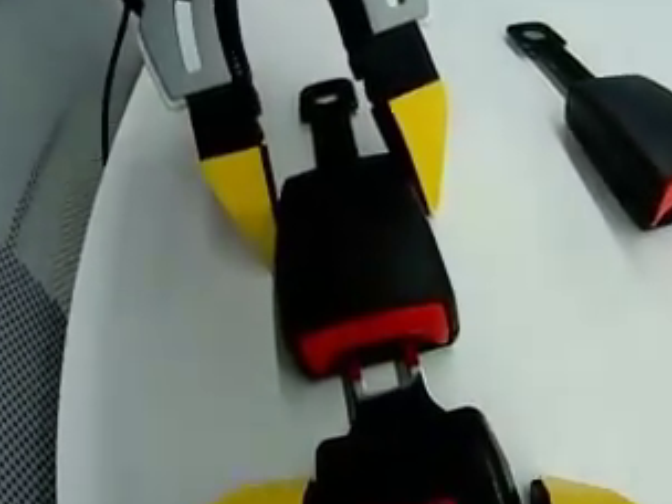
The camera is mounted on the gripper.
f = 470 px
Input: Which is the closer of the two, the spot at (228, 158) or the spot at (547, 105)?
Output: spot at (228, 158)
Input: how far the spot at (496, 443) from the spot at (547, 105)
(in centimeters) No need to be exact.
Output: 17
Input: what's the real distance the spot at (469, 153) to the spot at (186, 208)
(in centimeters) No need to be exact.
Output: 13
Input: Give me the range from the camera to the spot at (98, 421). (in centimeters) No need to be exact.
Output: 16
Input: Along the viewing direction, how far away is the spot at (469, 153), in centimeters? No need to be exact.
Output: 20
Input: What is the true 3D distance from the spot at (228, 158) to the spot at (494, 171), in centimeters? No need to be exact.
Output: 11
